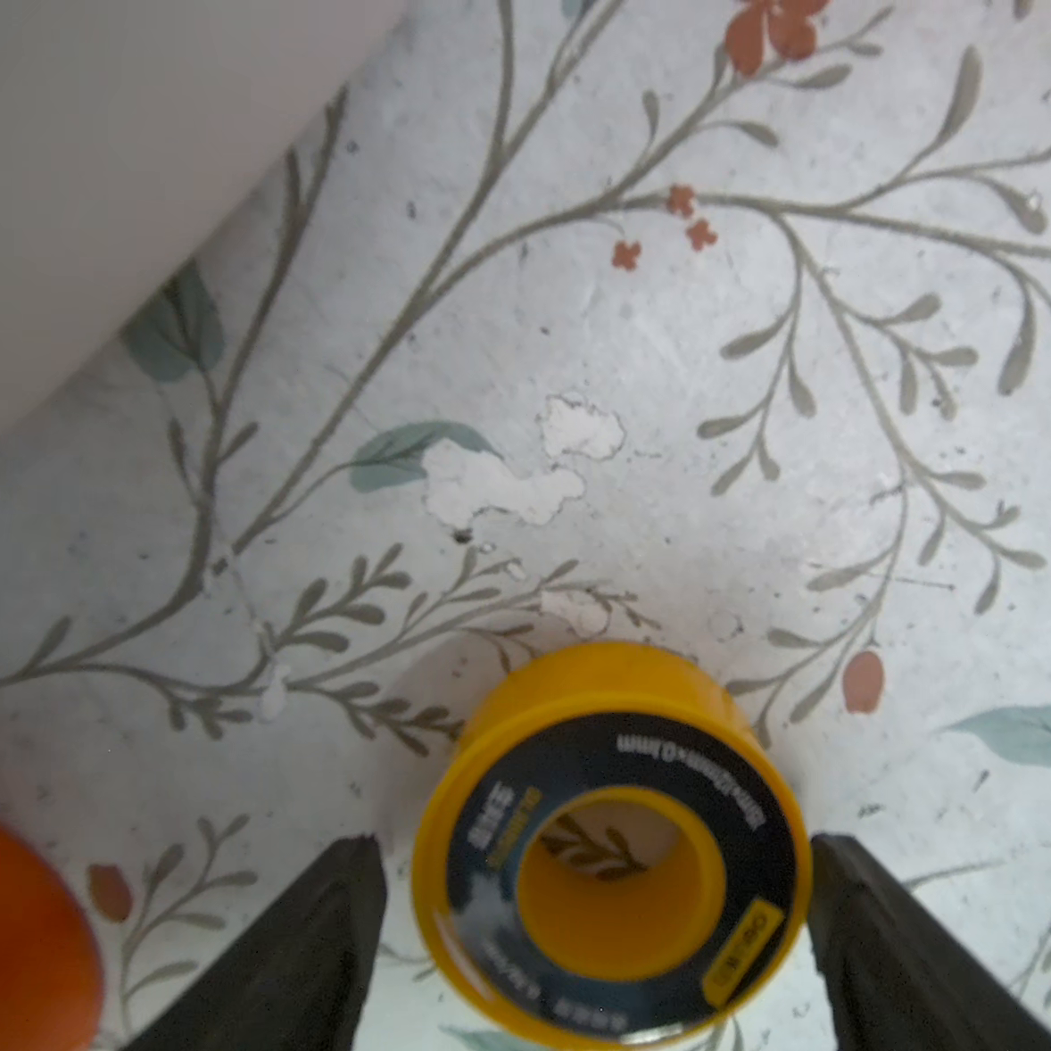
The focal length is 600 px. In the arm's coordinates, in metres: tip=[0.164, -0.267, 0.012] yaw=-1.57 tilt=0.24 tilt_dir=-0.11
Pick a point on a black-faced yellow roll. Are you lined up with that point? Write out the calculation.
Black-faced yellow roll: pixel (614, 853)
Where the gripper would land: (609, 840)
Error right in the picture ~ 0.001 m
Error up in the picture ~ -0.002 m
Picture right, in the arm's axes = (cos(yaw), sin(yaw)) = (cos(-1.57), sin(-1.57)) = (0.001, -1.000)
Picture up, in the arm's axes = (-sin(yaw), cos(yaw)) = (1.000, 0.001)
Move = error right * picture right + error up * picture up = 0.001 * (0.001, -1.000) + (-0.002) * (1.000, 0.001) = (-0.002, -0.001) m
Goal = tip + move = (0.164, -0.267) + (-0.002, -0.001) = (0.162, -0.268) m
Length of the move = sqrt((-0.002)**2 + (-0.001)**2) = 0.002 m
Lined up (within 0.02 m)? 0.002 < 0.02, so yes
